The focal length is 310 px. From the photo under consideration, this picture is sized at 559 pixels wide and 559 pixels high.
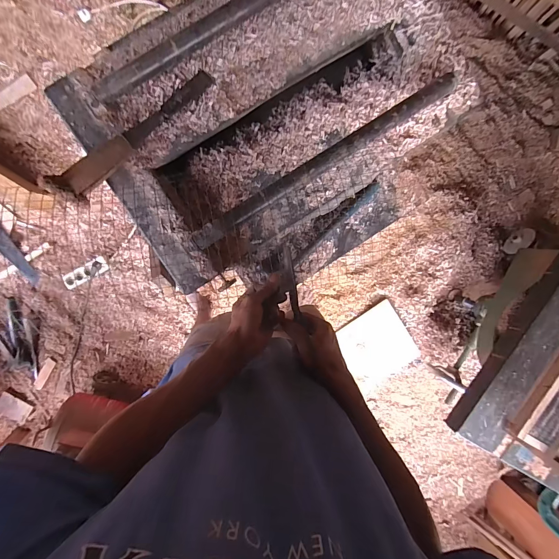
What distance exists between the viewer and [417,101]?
0.52m

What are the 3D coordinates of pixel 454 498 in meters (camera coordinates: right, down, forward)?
(0.924, 1.157, 1.654)

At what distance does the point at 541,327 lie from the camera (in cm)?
70.4

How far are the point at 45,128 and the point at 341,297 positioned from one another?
4.476ft

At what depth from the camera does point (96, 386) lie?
1.23m

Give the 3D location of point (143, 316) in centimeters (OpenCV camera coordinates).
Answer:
(-56.3, 15.3, 129.3)

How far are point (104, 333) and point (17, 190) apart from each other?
2.066ft

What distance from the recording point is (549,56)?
4.248ft

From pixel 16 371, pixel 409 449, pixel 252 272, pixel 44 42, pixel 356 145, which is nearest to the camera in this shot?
pixel 356 145

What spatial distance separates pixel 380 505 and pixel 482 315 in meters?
1.15

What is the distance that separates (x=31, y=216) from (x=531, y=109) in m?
2.11

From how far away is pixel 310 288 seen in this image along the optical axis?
50.71 inches

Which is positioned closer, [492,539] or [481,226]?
[481,226]

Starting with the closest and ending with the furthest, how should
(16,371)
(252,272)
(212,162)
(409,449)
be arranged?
(212,162), (252,272), (16,371), (409,449)

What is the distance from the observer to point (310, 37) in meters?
0.53

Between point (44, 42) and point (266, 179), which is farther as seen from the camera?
point (44, 42)

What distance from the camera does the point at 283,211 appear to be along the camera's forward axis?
617 millimetres

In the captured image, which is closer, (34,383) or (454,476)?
(34,383)

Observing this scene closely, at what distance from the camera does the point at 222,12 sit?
47.8cm

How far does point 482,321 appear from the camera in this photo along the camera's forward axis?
117.1 cm

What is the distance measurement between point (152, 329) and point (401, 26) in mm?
1240

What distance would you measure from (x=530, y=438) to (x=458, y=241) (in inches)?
32.29

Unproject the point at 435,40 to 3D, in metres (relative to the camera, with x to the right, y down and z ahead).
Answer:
(0.273, -0.417, 0.546)
